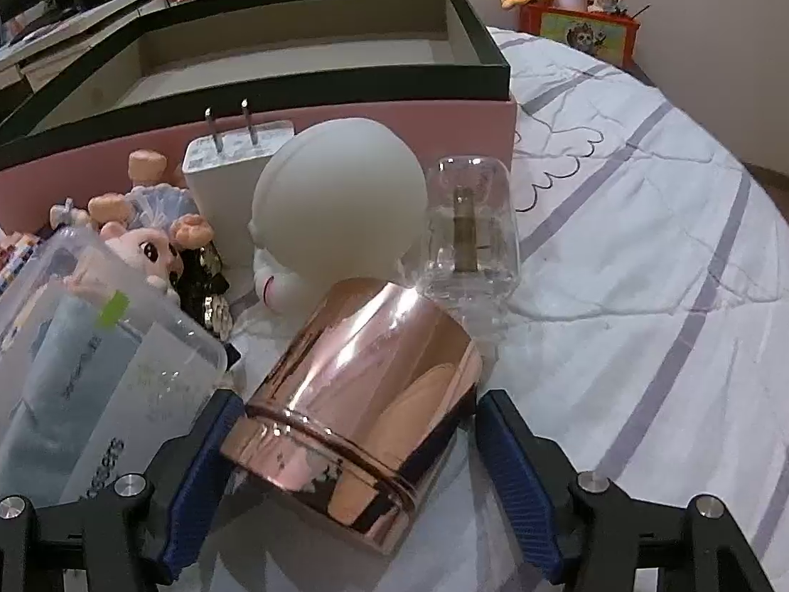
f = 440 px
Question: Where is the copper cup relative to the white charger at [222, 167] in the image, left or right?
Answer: right

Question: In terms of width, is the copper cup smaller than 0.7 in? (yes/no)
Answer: no

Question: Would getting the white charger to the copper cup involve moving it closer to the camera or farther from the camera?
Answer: closer

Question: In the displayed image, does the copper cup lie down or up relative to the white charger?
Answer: down

